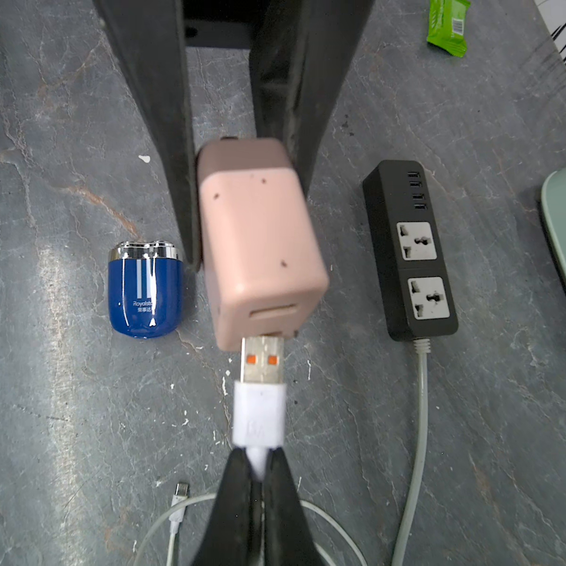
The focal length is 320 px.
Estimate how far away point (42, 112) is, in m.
0.289
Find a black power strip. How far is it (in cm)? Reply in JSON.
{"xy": [420, 309], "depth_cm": 27.4}
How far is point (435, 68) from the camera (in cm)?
38.7
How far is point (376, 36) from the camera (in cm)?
38.4
